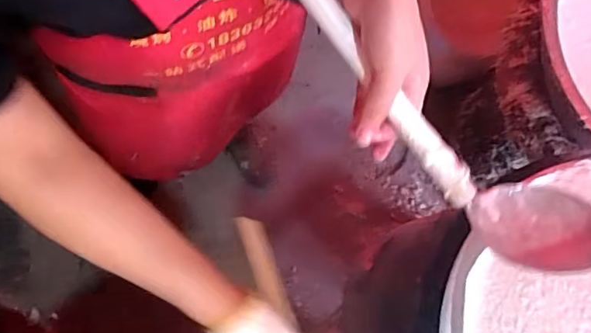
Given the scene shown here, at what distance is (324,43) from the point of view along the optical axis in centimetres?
141.3

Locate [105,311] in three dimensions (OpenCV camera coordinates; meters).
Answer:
(-0.480, 0.366, 1.286)

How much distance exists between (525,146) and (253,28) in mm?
555

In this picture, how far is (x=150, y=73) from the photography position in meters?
0.495

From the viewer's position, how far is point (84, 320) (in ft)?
4.105

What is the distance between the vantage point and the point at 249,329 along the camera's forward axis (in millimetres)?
415

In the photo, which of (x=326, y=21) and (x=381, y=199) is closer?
(x=326, y=21)

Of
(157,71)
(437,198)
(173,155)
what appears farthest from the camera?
(437,198)

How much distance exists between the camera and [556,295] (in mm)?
500

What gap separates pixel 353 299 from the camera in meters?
0.909

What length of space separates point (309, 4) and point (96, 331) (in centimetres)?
113.7

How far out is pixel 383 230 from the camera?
1.299 m

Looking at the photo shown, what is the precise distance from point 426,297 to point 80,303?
1.012 meters

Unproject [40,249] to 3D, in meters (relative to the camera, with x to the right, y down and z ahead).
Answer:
(-0.665, 0.216, 1.316)

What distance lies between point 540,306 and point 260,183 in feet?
2.783

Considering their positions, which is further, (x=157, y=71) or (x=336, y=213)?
(x=336, y=213)

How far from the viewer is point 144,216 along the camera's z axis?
40.4cm

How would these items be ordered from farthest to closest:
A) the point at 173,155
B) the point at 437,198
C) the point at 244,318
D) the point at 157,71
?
the point at 437,198 > the point at 173,155 > the point at 157,71 > the point at 244,318

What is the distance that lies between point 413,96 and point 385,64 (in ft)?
0.148

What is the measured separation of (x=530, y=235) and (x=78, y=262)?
1.187 m

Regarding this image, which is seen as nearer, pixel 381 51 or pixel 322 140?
pixel 381 51

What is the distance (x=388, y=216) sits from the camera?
132.4 cm

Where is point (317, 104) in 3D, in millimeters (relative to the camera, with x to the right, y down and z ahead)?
(60, -175, 1465)
